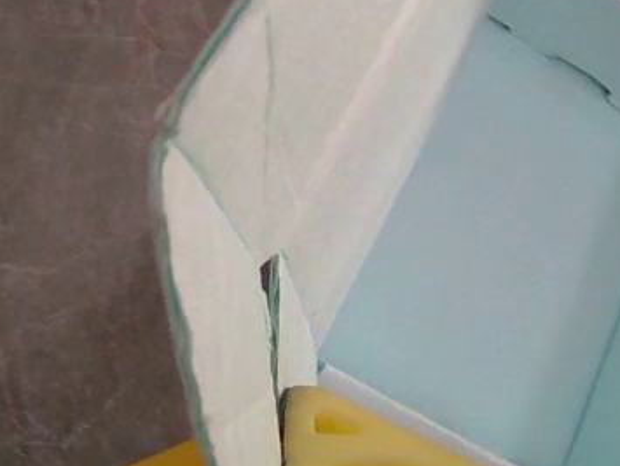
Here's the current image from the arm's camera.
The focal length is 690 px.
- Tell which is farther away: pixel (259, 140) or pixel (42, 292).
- Pixel (42, 292).
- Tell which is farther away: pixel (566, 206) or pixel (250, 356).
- Pixel (566, 206).
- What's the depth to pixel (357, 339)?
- 22.3 cm.
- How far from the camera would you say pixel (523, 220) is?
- 24.4 cm.
